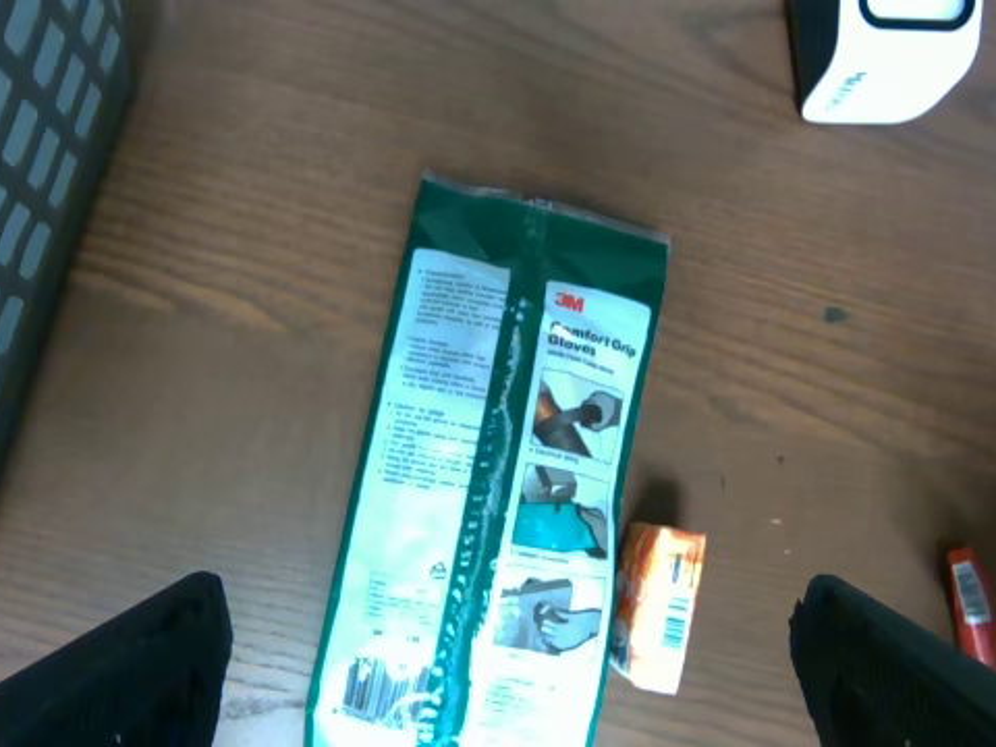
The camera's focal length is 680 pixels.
the green glove package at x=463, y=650 up/down offset (gripper frame): down by 18 centimeters
forward distance from fingertips along the approach axis to the green glove package: 15 centimeters
the small orange box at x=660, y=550 depth along approach from fingertips: 18 centimeters
the green glove package sideways correction: left by 2 centimeters
